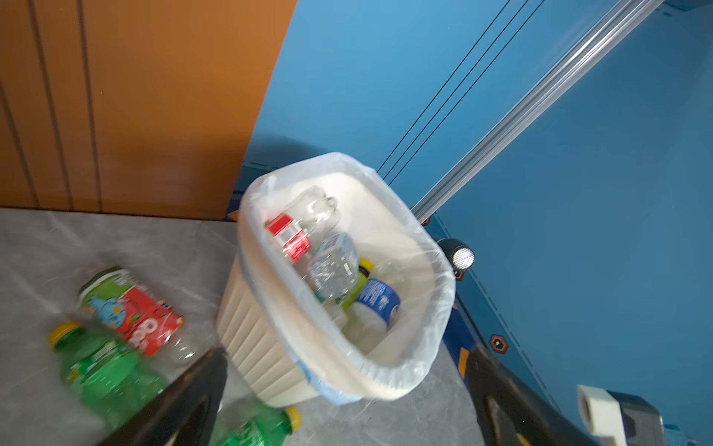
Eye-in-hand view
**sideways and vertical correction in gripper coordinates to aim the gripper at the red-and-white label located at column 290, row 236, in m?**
0.069 meters to the left; 0.074 meters down

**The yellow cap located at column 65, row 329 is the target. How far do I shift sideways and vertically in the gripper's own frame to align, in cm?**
35.2 centimeters to the left; 16.9 centimeters down

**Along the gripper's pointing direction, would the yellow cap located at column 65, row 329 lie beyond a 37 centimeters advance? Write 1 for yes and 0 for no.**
0

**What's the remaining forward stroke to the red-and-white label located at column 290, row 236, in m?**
About 0.217 meters

